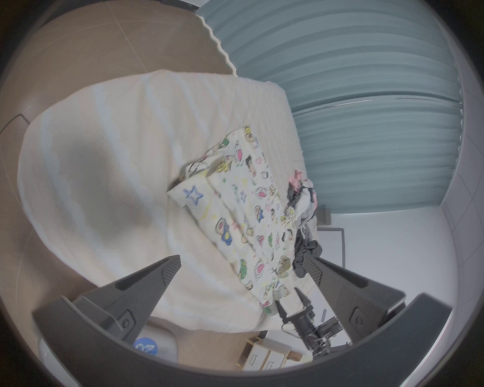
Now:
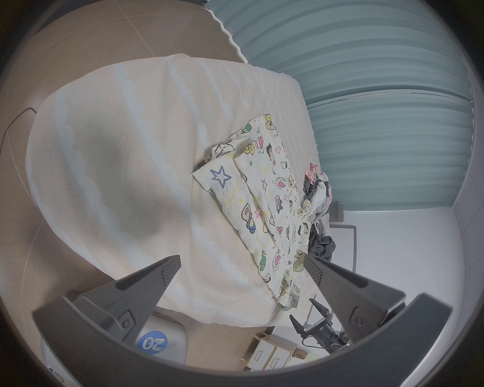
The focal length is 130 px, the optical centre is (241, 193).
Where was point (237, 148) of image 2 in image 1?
[211, 166]
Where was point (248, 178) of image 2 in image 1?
[222, 194]
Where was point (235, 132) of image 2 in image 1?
[212, 148]
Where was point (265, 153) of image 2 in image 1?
[244, 165]
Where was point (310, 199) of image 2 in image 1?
[294, 205]
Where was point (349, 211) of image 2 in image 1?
[336, 214]
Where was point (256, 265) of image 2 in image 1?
[237, 274]
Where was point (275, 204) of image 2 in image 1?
[256, 214]
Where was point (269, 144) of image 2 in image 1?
[249, 156]
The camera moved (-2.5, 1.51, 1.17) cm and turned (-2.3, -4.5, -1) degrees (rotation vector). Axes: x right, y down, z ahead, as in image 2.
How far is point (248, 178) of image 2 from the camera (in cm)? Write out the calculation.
Same point in image 1: (222, 194)
Lens distortion: small
With the camera's turn undone = (222, 194) rotated by (2.3, 4.5, 1) degrees = (232, 189)
Shift in x = 232 - 248 = -16 px
Pixels from centre = 232 - 241 = -9 px
Depth = (focal length * move right - pixels from centre * move ahead) / shift = (130 * (-2.5) - (-9) * 1.17) / (-16) = (-325 - (-10.53)) / (-16) = -314.47 / (-16) = 19.7 cm
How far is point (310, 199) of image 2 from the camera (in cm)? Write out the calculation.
Same point in image 1: (294, 205)
Lens distortion: small
With the camera's turn undone = (294, 205) rotated by (2.3, 4.5, 1) degrees = (306, 201)
Shift in x = 306 - 310 = -4 px, too small to triangulate
Depth by eye ≈ 61.9 cm
